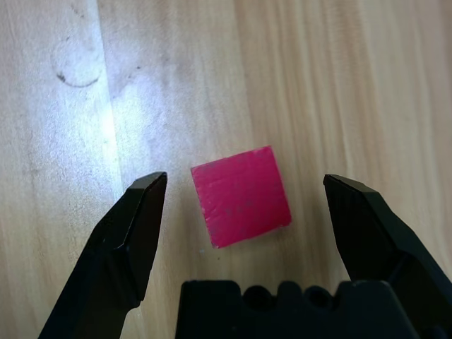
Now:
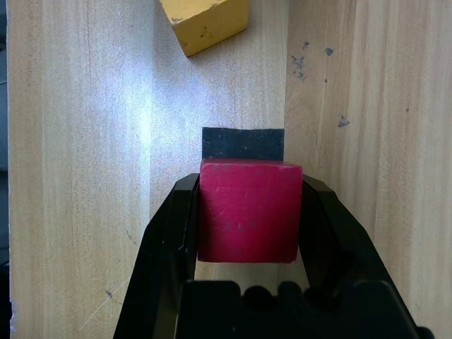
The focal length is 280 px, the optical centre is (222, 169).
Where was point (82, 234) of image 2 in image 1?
[16, 24]
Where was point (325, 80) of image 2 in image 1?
out of view
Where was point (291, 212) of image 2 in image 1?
moved
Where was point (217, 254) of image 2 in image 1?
moved
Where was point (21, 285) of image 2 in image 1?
out of view
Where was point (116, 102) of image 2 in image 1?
out of view
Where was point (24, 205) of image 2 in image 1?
out of view
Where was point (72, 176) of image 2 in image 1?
out of view
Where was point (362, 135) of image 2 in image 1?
out of view
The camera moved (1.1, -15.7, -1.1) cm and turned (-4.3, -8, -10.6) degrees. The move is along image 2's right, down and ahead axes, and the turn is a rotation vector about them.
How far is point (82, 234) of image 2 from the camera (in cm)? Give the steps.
Same point in image 1: (16, 24)
Lens distortion: small
Corrected for the turn = (16, 24) rotated by (4.3, 8, 10.6) degrees = (93, -22)
Disparity in y = -22 - 234 = -256 px
Pixels from centre = -22 - 169 = -191 px
Depth = (focal length * move down - pixels from centre * move ahead) / disparity = (280 * (-15.7) - (-191) * (-1.1)) / (-256) = (-4396 - 210.1) / (-256) = -4606.1 / (-256) = 18.0 cm
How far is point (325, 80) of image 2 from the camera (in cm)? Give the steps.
Same point in image 1: out of view, so can't triangulate
Depth by eye: about 17.0 cm
